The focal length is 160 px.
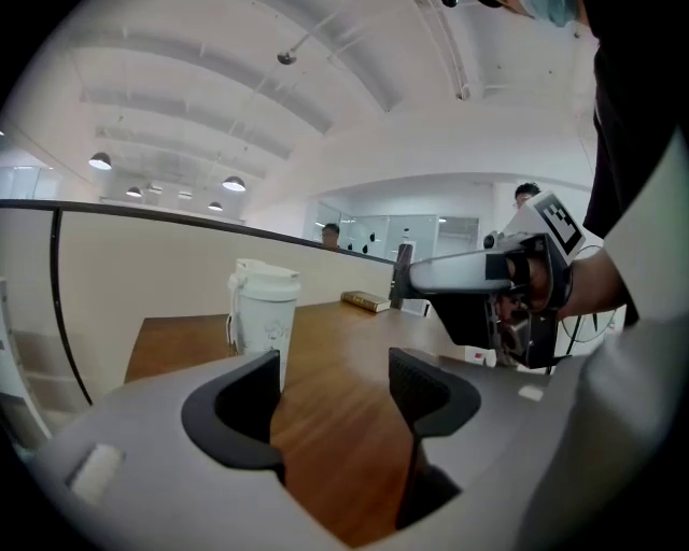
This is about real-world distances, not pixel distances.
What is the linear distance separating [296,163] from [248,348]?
15.790 ft

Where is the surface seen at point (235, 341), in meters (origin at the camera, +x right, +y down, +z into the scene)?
(-0.125, 0.079, 0.161)

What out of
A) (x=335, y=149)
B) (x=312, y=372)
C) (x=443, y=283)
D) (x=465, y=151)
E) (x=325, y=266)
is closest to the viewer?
(x=443, y=283)

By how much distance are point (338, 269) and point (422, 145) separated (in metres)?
2.456

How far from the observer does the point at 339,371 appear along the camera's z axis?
0.974 feet

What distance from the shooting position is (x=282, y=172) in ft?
13.534

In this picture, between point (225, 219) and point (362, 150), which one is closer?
point (362, 150)

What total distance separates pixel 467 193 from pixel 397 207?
5.861ft

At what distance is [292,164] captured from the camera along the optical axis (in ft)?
12.598

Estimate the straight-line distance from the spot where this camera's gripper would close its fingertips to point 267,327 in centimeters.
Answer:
10.5

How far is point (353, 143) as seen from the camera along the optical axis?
8.726 ft

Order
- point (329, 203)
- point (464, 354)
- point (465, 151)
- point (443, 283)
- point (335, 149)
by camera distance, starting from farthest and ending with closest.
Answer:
point (329, 203) → point (335, 149) → point (465, 151) → point (464, 354) → point (443, 283)

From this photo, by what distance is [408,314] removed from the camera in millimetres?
786

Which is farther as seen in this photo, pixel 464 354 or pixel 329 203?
pixel 329 203

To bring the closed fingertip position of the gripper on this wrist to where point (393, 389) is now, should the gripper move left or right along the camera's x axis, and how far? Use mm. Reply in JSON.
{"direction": "right", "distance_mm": 21}

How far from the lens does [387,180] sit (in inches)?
90.94

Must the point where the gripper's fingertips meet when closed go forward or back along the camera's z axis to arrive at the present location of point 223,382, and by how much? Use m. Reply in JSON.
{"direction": "back", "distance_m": 0.065}

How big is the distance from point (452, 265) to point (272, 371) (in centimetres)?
12.1

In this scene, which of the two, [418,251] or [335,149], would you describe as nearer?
[335,149]

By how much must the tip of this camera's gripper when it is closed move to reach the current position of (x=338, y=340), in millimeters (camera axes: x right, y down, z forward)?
(-21, 134, 322)

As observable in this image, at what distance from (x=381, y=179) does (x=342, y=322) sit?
8.316 ft

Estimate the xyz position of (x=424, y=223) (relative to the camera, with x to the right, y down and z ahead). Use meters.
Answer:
(2.107, -1.303, 3.841)

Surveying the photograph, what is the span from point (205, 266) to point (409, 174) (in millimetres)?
2590

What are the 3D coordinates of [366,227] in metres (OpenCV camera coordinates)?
(0.724, -1.426, 4.881)

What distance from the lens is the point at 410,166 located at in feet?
6.691

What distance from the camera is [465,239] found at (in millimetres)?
3562

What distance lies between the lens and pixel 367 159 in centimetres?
249.6
